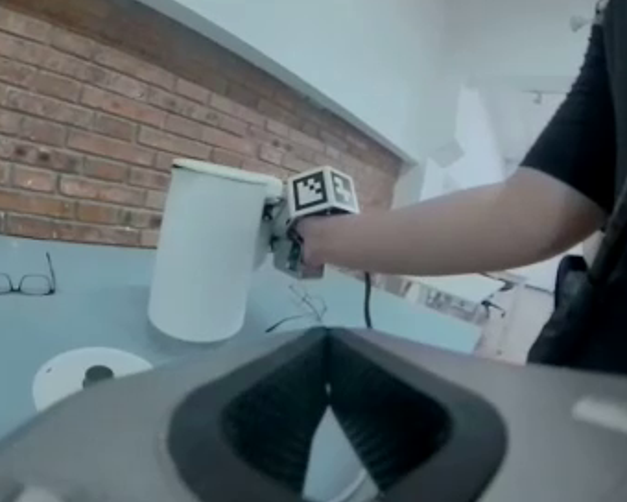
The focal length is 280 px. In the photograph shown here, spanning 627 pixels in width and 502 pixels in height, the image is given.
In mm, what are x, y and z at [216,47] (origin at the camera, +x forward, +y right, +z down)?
(709, -319, -642)

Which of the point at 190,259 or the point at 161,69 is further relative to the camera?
the point at 161,69

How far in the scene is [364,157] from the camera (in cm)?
150.0

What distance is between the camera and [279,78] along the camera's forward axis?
34.17 inches

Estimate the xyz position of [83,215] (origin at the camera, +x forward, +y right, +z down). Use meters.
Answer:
(0.610, -0.606, -0.068)

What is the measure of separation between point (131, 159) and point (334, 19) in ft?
3.018

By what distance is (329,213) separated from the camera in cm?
38.0

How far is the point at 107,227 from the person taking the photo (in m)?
0.670

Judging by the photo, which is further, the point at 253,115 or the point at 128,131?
the point at 253,115

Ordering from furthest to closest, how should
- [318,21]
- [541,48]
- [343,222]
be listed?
[541,48]
[318,21]
[343,222]

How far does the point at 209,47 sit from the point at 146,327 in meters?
0.815

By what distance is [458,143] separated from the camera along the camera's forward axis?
5.618ft

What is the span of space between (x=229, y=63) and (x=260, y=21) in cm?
18.1

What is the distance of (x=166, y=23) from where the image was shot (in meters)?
0.573

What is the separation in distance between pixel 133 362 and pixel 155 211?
57.6cm

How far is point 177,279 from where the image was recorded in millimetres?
366

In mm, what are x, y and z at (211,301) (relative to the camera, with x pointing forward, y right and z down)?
(383, -142, 74)

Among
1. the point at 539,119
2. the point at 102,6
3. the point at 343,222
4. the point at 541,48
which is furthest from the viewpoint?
the point at 539,119

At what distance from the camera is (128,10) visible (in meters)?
0.484

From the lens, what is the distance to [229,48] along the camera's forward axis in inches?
27.34

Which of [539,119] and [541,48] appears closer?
[541,48]

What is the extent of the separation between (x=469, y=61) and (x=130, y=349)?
2.345m

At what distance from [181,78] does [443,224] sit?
2.678 ft
